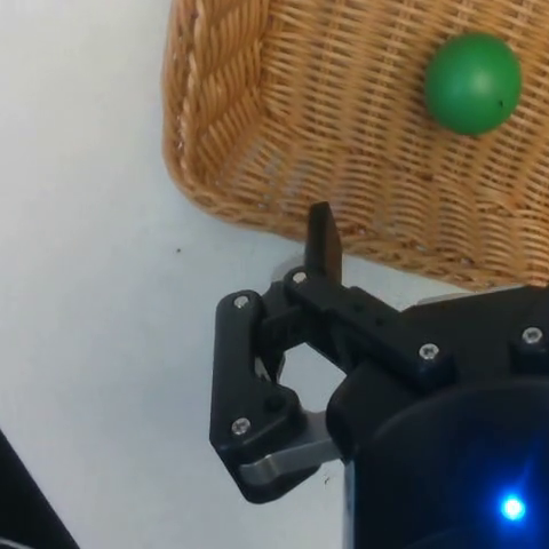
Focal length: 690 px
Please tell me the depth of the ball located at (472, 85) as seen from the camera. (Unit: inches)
11.6
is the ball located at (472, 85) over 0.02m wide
yes
